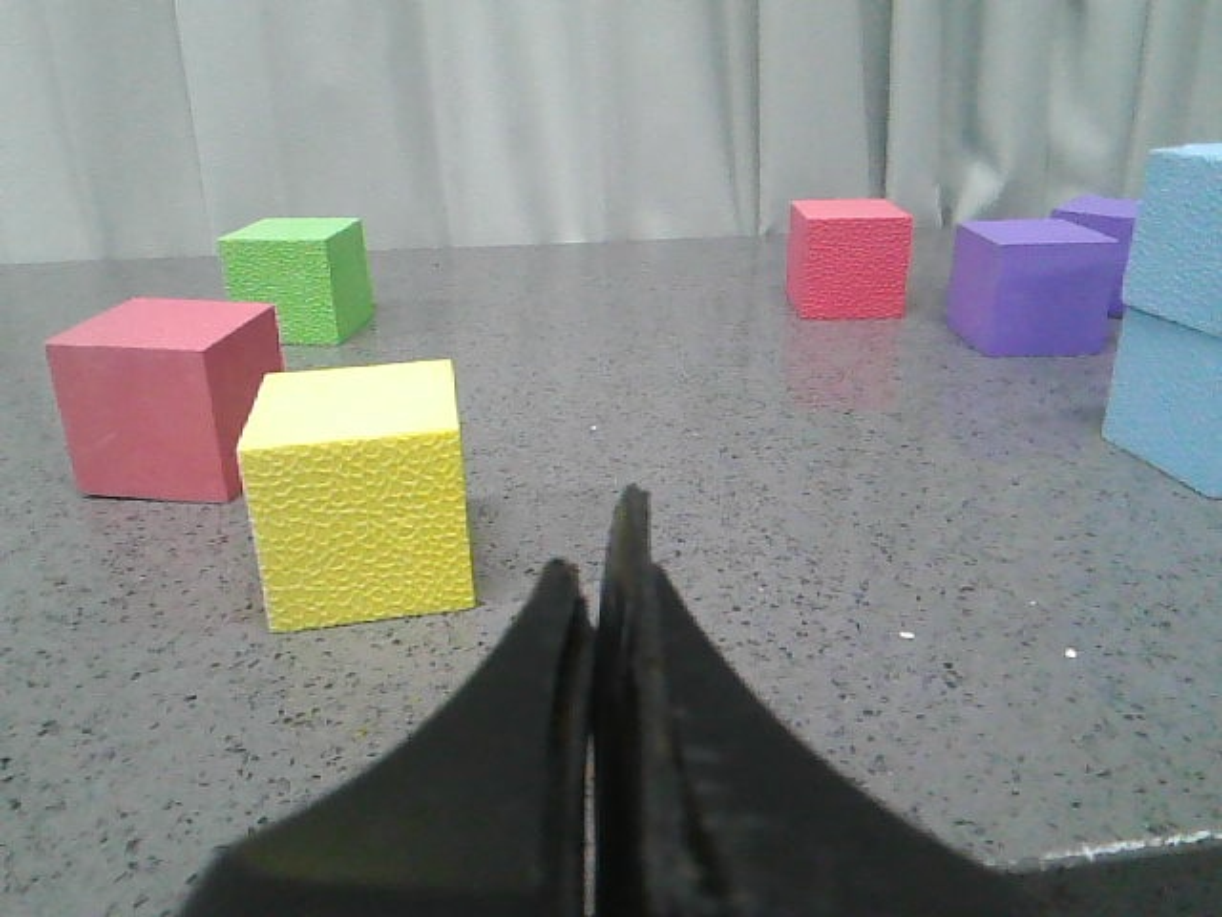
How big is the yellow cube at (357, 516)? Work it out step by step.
Physical size: about 8.0 cm
Opposite edges: (340, 370), (369, 620)
Size in pixels = sqrt((369 - 340)^2 + (620 - 370)^2) = 252 px
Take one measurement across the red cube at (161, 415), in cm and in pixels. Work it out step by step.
Physical size: about 7.9 cm
Opposite edges: (158, 498), (166, 301)
Size in pixels = sqrt((166 - 158)^2 + (498 - 301)^2) = 197 px
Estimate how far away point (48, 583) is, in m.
0.30
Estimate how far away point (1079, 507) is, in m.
0.34
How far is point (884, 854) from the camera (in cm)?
6.2
